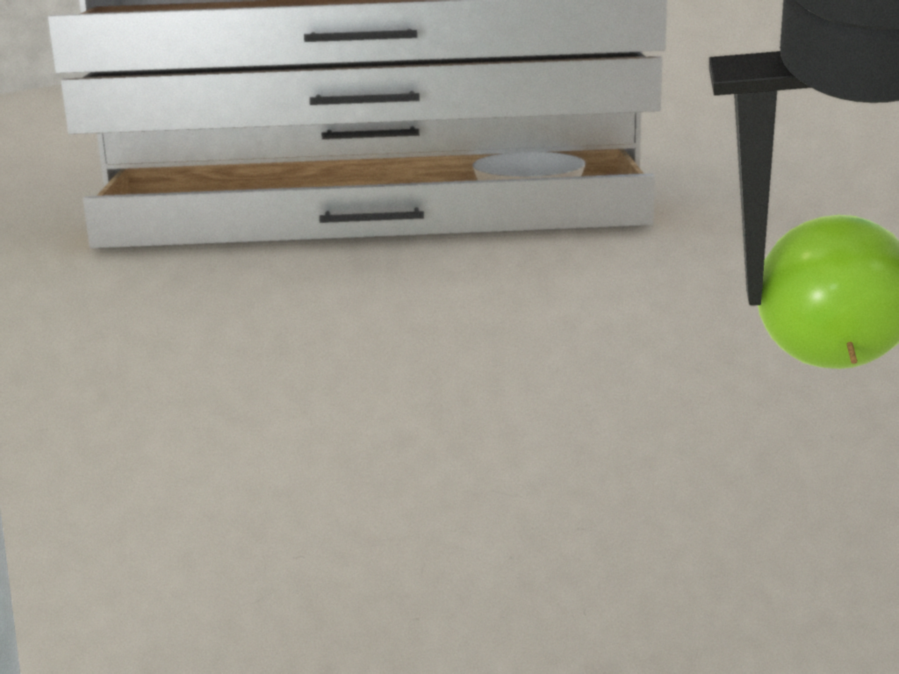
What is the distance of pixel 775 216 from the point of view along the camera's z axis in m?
1.883

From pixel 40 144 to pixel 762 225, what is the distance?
91.62 inches

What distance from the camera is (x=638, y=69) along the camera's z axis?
1.714 metres

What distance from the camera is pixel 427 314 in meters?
1.513

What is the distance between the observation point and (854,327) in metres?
0.509

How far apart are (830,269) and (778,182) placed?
1.635 meters

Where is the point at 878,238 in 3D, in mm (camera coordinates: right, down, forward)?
(177, -41, 513)

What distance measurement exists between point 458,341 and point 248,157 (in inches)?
26.19

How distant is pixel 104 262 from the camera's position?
1.762 m

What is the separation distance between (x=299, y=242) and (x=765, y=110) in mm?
1414

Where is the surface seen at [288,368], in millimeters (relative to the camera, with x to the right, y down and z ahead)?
(-176, 34, 1363)

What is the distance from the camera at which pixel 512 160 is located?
2.019m

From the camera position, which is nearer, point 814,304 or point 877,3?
point 877,3

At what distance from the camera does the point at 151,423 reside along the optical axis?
1235 millimetres

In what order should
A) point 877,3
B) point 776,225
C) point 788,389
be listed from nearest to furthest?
point 877,3
point 788,389
point 776,225

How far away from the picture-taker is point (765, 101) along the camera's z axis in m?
0.453

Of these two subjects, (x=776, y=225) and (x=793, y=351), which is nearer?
(x=793, y=351)

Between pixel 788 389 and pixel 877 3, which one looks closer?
pixel 877 3

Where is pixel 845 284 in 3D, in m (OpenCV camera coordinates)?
(0.160, -0.021, 0.504)

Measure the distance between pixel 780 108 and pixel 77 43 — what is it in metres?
1.606

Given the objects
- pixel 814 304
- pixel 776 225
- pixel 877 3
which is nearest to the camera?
pixel 877 3

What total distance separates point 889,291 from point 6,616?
354mm

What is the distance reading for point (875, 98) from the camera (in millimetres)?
422
